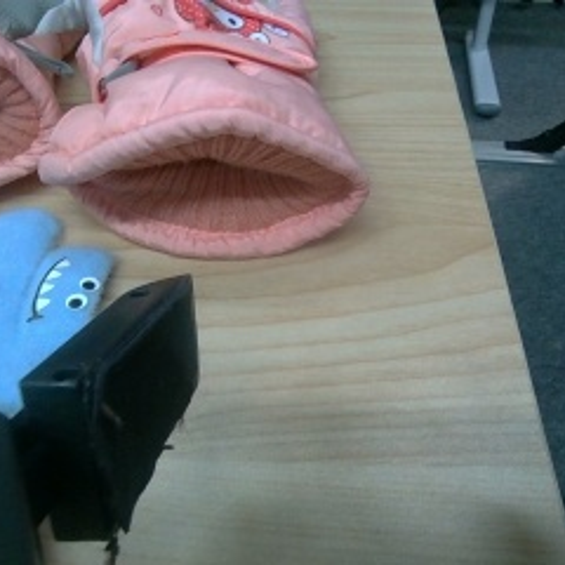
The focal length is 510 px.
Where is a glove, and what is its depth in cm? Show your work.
Position in the image: (201, 83)
Endpoints: (57, 129), (337, 129)
Span in the image = 337 - 57 = 280 px
Actual span: about 8.4 cm
Depth = focal length * actual span / span in the image = 510 * 8.4 / 280 = 15.3 cm
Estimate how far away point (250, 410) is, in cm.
13.0
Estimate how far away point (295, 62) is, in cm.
17.5
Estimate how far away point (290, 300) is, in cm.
15.6
